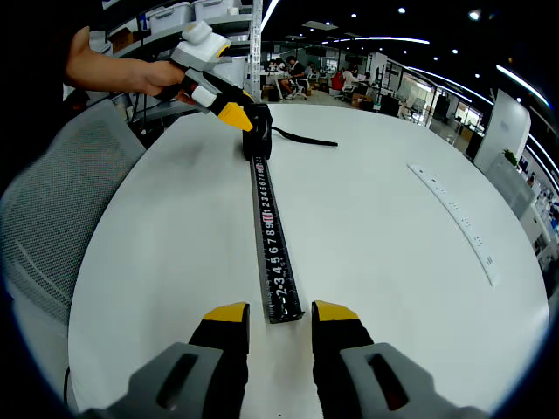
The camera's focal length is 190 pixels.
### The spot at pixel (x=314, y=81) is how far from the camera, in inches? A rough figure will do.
The camera is 174 in from the spot at pixel (x=314, y=81).

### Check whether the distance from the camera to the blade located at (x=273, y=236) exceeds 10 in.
No

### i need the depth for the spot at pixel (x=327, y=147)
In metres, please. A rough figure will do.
Maybe 0.33 m.

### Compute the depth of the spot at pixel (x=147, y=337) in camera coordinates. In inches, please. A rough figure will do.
About 4 in.

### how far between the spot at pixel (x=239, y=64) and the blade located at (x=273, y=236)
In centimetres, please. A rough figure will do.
The distance is about 125 cm.

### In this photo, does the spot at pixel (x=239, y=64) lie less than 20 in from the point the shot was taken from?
No

